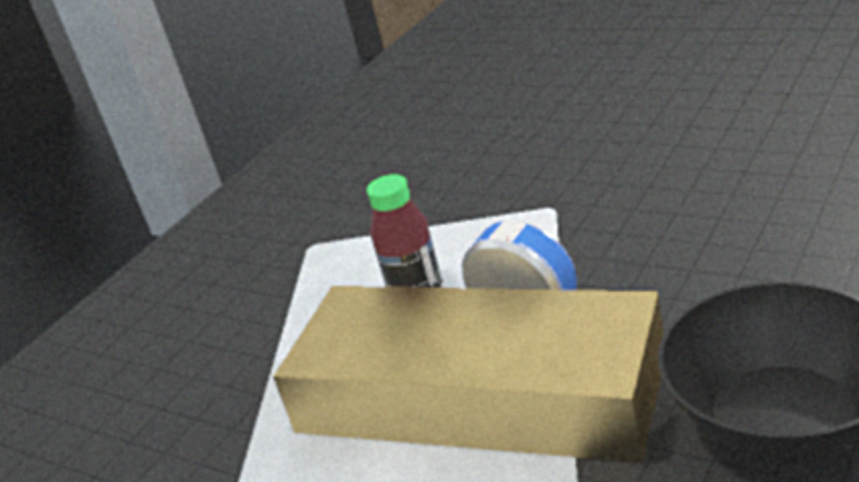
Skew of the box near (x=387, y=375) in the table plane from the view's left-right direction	19 degrees
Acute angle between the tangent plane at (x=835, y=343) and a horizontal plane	56 degrees
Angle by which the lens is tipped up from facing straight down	58 degrees
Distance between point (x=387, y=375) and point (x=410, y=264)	118 millimetres
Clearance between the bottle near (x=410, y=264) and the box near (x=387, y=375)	12 millimetres
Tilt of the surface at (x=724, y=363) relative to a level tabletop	53 degrees
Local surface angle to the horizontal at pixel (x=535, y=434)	90 degrees
